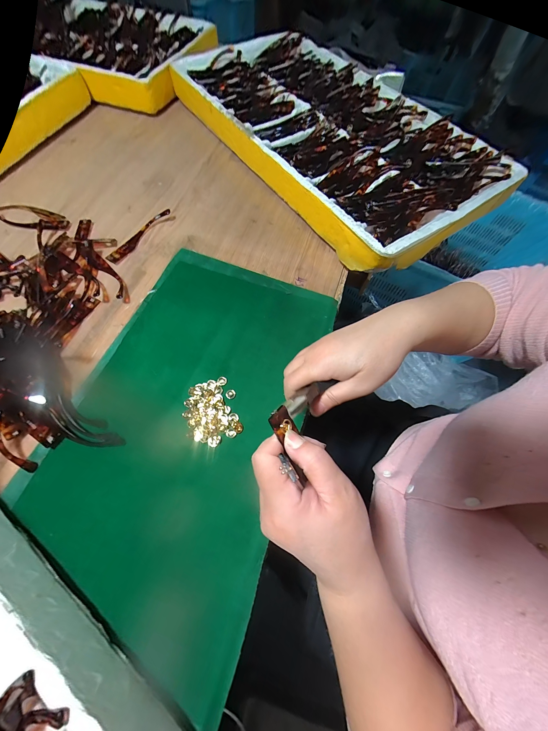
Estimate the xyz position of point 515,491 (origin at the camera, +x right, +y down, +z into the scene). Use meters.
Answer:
(0.174, 0.090, 0.176)

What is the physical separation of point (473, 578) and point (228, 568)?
0.207 meters

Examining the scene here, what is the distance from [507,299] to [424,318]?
119mm

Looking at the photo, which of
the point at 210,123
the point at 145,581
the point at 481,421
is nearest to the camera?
the point at 481,421

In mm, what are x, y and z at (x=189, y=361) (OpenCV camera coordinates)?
(-117, -5, 340)

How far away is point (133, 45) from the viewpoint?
1.993ft

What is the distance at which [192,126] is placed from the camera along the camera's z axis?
57.5 cm

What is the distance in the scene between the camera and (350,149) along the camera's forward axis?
1.528 ft

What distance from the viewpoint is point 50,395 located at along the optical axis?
31.3cm

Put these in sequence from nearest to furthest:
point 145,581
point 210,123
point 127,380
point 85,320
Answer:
point 145,581
point 127,380
point 85,320
point 210,123

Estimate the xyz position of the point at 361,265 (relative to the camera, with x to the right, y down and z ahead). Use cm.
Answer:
(13.6, -15.6, 38.2)

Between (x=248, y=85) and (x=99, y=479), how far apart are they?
81.1cm

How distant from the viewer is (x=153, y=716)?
7.60 inches

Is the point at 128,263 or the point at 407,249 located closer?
the point at 407,249

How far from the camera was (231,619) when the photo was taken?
0.761 feet

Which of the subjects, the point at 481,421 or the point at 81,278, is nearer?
the point at 481,421

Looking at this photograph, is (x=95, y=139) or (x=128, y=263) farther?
(x=95, y=139)

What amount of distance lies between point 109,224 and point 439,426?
0.630 m

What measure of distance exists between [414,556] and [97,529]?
1.006ft

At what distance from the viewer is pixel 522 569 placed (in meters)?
0.153

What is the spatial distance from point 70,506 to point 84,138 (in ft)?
2.562

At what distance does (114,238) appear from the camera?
43.1cm

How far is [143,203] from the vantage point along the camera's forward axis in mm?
479
